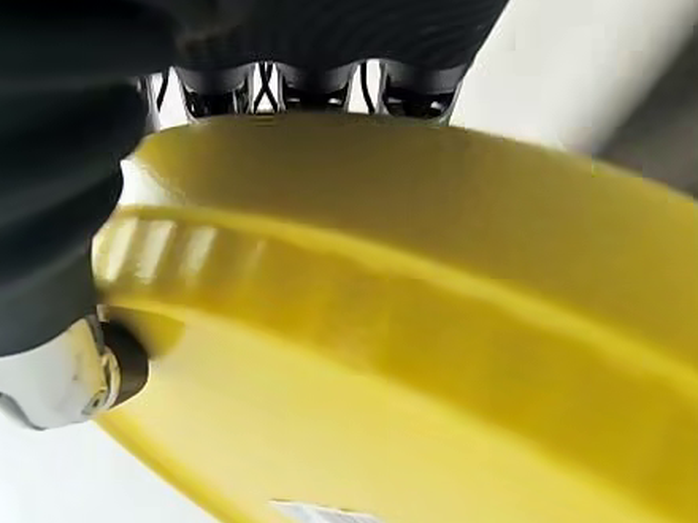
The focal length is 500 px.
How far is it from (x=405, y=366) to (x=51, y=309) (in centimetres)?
5.1

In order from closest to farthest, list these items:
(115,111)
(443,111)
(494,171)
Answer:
(115,111) → (494,171) → (443,111)

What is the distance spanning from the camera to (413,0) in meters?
0.08

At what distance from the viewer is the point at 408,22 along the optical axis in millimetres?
81

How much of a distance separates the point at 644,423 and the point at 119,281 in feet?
0.26

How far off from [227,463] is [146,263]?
0.10 m

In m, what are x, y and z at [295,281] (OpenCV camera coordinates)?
(-0.008, 0.003, 0.074)

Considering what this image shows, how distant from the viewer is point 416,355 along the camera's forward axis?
0.223ft

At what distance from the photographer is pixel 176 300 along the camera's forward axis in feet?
0.26

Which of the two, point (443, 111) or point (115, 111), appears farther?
point (443, 111)

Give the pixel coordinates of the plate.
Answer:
(510, 397)

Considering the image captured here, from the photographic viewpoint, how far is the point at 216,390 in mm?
114

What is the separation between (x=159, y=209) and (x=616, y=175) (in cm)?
7.1

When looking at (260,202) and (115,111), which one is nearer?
(115,111)

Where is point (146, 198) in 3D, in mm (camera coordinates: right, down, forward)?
(-37, -12, 87)

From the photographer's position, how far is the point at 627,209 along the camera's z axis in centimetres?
7.6

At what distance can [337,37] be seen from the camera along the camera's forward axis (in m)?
0.08

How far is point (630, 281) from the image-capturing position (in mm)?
69
